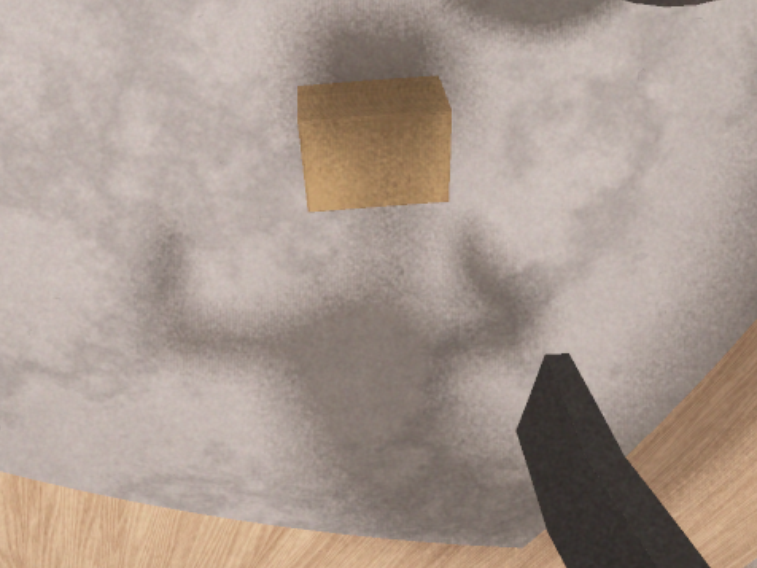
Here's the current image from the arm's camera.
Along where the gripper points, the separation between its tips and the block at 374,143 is 11.1 centimetres.
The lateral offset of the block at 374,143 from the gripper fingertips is 3.6 centimetres right.
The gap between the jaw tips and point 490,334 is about 21.6 centimetres.
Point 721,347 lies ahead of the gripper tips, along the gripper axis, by 14.0 centimetres.
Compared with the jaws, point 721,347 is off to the right.
